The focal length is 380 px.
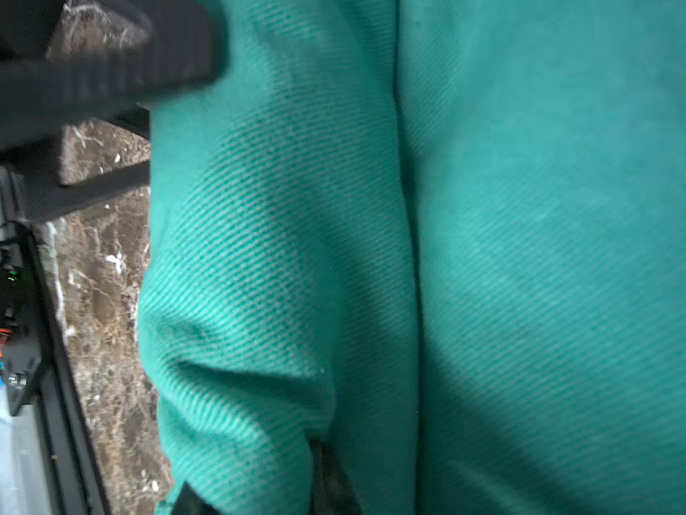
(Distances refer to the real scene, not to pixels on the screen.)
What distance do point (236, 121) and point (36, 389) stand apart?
1.047ft

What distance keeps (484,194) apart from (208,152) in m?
0.060

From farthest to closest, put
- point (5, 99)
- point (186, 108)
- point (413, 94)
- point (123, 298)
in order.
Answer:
point (123, 298) → point (413, 94) → point (186, 108) → point (5, 99)

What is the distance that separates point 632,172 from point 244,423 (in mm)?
81

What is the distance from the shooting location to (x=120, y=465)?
0.659 ft

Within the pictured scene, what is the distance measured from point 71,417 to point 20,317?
4.64 inches

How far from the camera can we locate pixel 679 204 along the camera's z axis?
3.04 inches

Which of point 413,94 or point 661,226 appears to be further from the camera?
point 413,94

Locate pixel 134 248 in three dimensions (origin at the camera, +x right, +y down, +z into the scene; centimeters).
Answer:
(-13.9, -0.5, 22.9)

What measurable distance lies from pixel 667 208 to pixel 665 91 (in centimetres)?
1.9

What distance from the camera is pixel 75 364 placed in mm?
242

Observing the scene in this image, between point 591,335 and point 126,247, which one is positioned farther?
point 126,247

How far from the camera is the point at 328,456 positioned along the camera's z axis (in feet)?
0.283

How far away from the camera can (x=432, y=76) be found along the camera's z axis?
0.100m

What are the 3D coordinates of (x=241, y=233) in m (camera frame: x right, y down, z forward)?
(-0.020, -0.004, 0.073)

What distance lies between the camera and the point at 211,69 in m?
0.073

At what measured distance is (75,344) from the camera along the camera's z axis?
247mm

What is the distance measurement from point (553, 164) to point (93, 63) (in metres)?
0.088

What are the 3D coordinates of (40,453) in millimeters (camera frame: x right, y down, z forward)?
(-219, 134, 241)

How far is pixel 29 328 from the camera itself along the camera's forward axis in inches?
10.66

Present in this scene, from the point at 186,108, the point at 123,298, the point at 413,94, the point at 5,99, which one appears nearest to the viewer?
the point at 5,99

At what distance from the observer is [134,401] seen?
20.4 cm

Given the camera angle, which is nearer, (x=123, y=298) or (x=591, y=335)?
(x=591, y=335)
